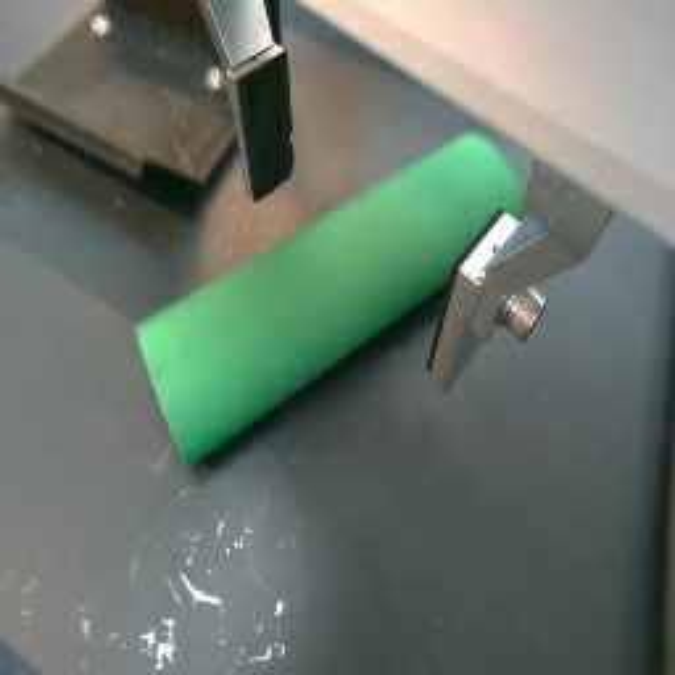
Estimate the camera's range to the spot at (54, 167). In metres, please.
0.200 metres.

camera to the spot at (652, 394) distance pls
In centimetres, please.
16.2 centimetres.

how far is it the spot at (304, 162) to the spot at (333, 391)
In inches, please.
3.8 inches.

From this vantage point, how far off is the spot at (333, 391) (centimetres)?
15.9 centimetres.

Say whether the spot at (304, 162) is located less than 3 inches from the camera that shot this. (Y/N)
N.

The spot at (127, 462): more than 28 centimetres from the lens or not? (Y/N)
N.

